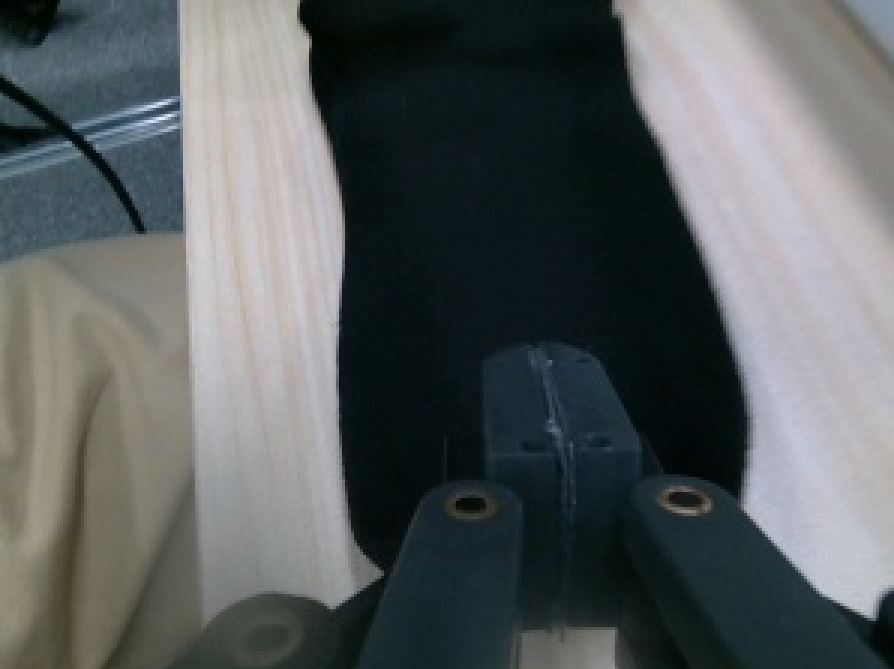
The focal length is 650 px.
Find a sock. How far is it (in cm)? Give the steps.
Location: (490, 181)
Opposite edges: (344, 283), (694, 250)
Apparent span = √((694 − 344)² + (283 − 250)²) = 352 px
Real span ≈ 8.4 cm
Distance = focal length × real span / apparent span = 650 × 8.4 / 352 = 15.5 cm
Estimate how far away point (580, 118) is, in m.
0.176
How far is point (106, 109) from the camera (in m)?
1.208
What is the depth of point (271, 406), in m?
0.146
